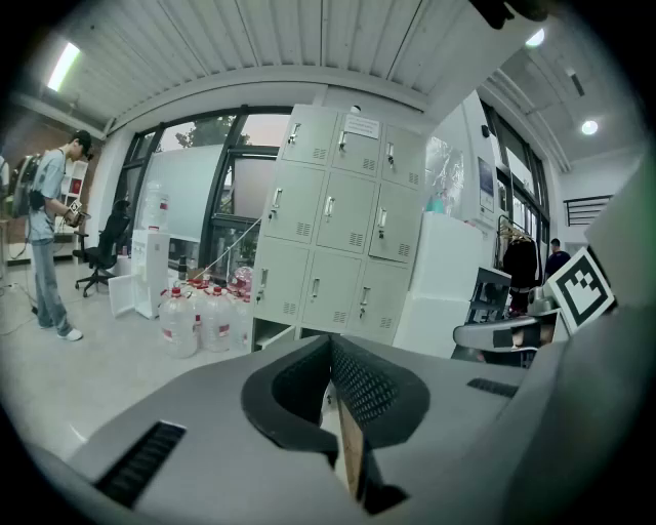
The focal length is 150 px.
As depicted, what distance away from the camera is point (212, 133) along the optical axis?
1.53 meters

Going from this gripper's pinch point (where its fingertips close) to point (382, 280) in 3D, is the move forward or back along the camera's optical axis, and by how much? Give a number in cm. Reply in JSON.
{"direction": "forward", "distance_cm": 80.9}

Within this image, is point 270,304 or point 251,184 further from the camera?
point 251,184

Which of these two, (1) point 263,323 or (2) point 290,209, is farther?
(1) point 263,323

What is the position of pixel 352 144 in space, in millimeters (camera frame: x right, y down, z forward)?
(152, -734, 842)

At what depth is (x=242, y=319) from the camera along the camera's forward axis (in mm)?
1054

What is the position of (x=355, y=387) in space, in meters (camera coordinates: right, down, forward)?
(0.016, 0.076, 0.076)

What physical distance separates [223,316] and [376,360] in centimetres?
136.1

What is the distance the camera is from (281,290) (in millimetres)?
894

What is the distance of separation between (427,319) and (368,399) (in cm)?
107.3

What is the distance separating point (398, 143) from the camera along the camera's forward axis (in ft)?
2.81

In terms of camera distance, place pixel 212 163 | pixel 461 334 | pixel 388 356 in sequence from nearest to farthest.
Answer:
pixel 388 356 → pixel 461 334 → pixel 212 163

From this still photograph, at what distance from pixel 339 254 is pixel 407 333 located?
2.189 ft

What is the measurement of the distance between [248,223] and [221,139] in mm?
1344

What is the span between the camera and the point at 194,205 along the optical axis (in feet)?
5.18

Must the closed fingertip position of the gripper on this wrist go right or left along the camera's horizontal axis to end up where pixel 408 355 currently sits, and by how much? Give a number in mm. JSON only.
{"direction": "right", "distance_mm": 38}

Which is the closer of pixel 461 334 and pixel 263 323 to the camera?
pixel 461 334

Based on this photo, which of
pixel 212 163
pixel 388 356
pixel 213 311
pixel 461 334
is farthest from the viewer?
pixel 212 163

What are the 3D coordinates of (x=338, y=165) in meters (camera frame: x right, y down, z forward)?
(0.064, -0.569, 0.850)

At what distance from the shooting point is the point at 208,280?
138.3 centimetres

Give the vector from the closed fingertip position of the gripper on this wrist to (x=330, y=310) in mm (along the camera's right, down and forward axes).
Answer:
(7, 252, 803)

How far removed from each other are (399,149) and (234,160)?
6.430ft

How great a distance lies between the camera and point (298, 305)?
0.90 m

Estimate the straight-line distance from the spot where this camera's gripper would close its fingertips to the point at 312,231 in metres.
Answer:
0.80

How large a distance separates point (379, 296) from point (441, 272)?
442 mm

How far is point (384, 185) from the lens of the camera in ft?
2.86

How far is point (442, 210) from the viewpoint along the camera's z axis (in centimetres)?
90.6
